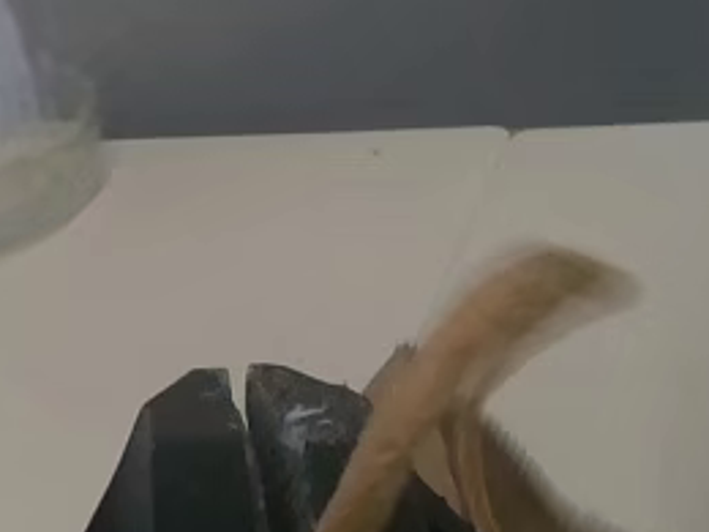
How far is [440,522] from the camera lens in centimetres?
7.1

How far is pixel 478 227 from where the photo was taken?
58.7 centimetres

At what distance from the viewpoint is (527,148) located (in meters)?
0.66

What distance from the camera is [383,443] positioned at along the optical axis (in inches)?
2.88

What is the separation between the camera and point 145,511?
0.07 m

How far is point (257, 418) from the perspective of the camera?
79 millimetres

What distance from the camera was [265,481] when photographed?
0.07 meters

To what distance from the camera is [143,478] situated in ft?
0.24
